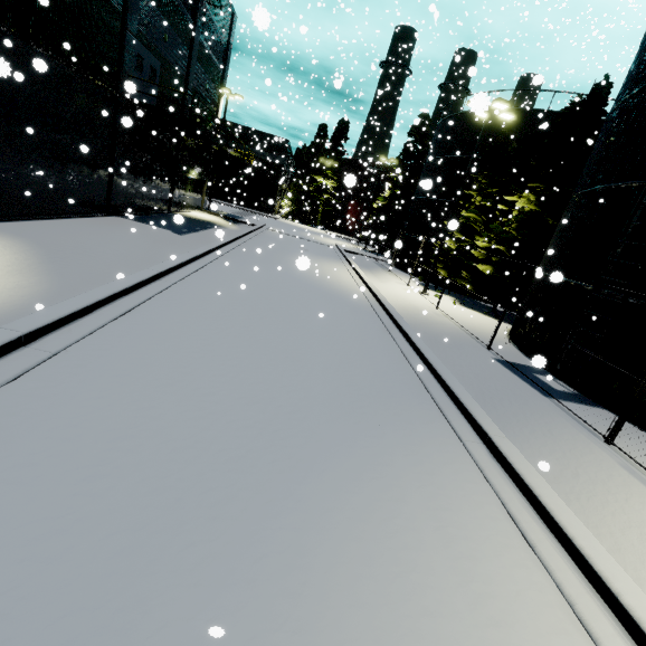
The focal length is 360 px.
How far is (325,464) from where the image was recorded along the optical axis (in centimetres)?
459

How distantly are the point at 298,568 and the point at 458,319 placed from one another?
1489cm

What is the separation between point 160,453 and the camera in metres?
4.02

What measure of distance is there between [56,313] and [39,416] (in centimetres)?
246

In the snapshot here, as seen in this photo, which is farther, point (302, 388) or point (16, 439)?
point (302, 388)

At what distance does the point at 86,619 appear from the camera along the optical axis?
243cm

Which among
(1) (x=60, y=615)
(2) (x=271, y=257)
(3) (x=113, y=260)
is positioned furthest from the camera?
(2) (x=271, y=257)

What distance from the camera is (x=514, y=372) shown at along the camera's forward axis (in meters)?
10.6

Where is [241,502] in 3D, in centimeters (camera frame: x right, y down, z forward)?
(-83, 185, 367)

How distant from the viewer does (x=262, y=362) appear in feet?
22.6

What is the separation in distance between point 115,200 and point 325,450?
17474mm

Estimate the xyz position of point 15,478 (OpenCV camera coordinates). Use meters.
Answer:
(-2.80, 1.42, 3.26)

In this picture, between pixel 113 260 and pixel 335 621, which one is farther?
pixel 113 260

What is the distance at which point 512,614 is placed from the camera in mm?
3289

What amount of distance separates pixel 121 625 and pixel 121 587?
0.87 feet

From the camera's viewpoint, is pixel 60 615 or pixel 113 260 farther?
pixel 113 260

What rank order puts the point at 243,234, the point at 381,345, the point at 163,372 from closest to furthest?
the point at 163,372 < the point at 381,345 < the point at 243,234

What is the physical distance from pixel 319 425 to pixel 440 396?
3313 mm

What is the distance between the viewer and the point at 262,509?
12.0 ft

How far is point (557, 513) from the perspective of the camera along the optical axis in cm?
441

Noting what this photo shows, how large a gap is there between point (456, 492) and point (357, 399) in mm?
2271

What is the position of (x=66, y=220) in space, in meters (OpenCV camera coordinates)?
(-9.56, -3.80, 13.50)

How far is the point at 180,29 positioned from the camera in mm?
20053
